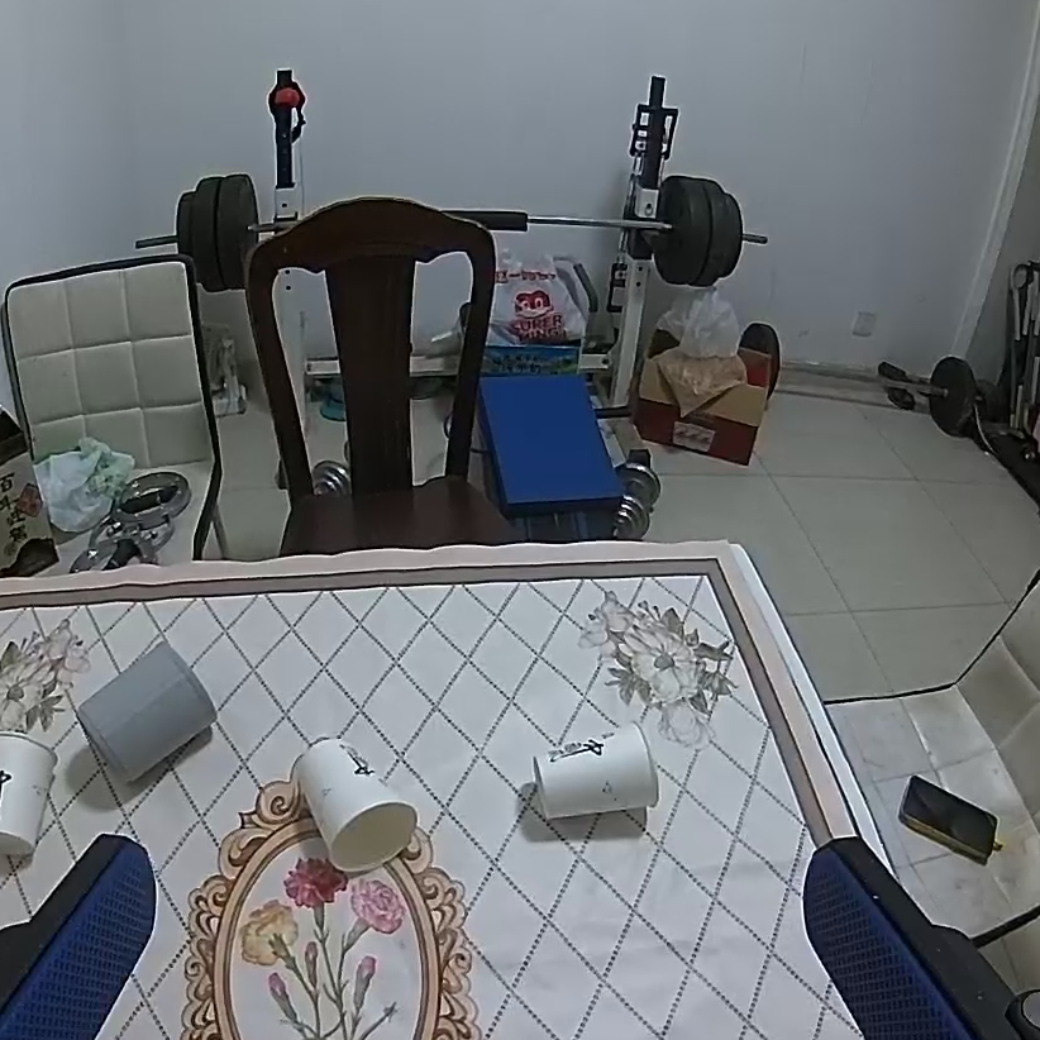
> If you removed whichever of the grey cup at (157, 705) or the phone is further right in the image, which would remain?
The grey cup.
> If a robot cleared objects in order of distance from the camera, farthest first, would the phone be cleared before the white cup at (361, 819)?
Yes.
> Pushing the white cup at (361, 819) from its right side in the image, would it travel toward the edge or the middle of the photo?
The edge.
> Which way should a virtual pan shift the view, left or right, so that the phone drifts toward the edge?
Left.
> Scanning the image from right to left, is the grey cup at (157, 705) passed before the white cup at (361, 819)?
No.
